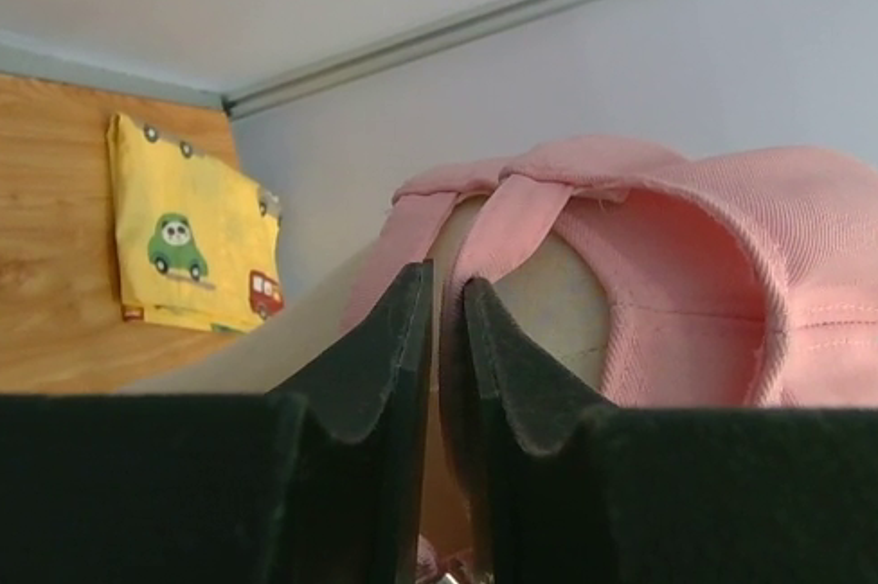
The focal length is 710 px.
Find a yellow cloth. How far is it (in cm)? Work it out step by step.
Position in the image: (195, 223)
Edge pixels: (193, 148), (197, 327)
Span in pixels = sqrt((197 - 193)^2 + (327 - 148)^2) = 179 px
Real span: about 18.0 cm
Distance = focal length * real span / span in pixels = 710 * 18.0 / 179 = 71.4 cm
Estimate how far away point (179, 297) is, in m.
0.641
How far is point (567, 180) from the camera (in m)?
0.166
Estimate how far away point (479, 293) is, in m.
0.126
